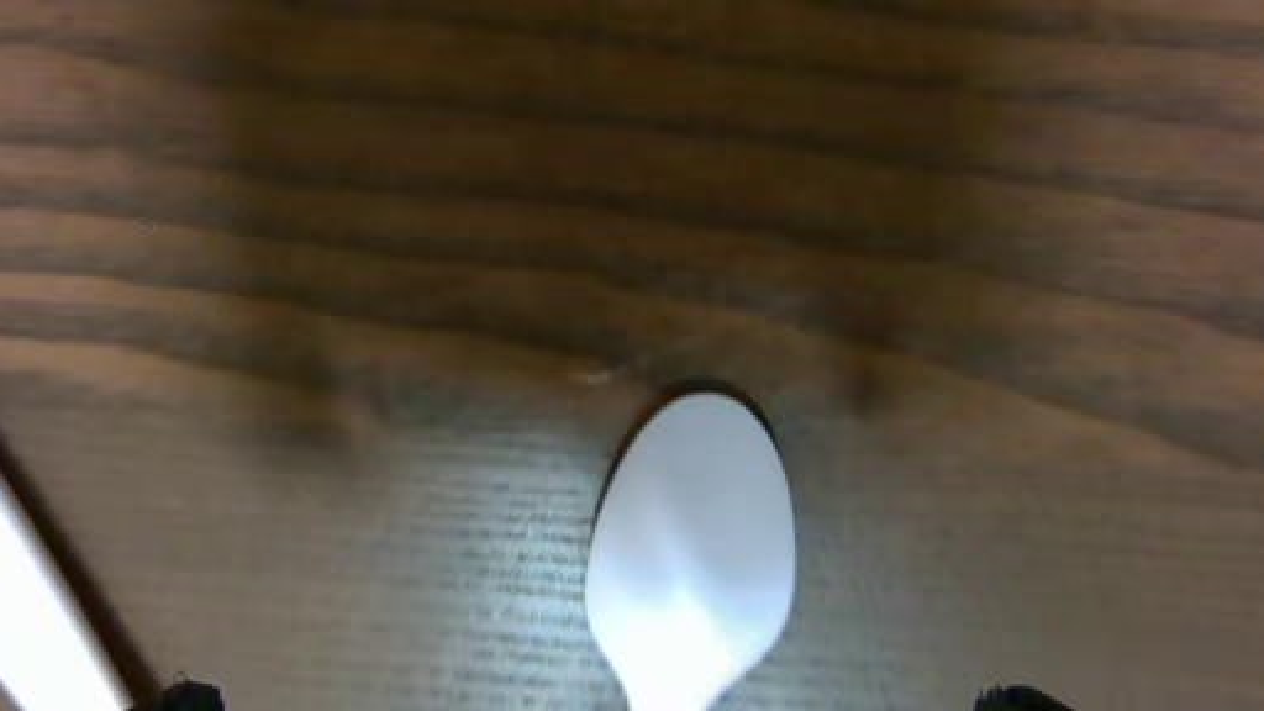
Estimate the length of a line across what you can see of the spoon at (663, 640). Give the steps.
Actual size ≈ 2.9 cm
Endpoints: (598, 640), (773, 640)
Apparent size = 773 - 598 = 175 px
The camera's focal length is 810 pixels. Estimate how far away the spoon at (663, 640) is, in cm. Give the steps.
Depth = focal length × actual size / apparent size = 810 × 2.9 / 175 = 13.4 cm
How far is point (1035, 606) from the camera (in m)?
0.14
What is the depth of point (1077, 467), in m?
0.13
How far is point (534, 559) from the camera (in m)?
0.14
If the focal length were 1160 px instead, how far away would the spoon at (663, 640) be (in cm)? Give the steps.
Depth = focal length × actual size / apparent size = 1160 × 2.9 / 175 = 19.2 cm
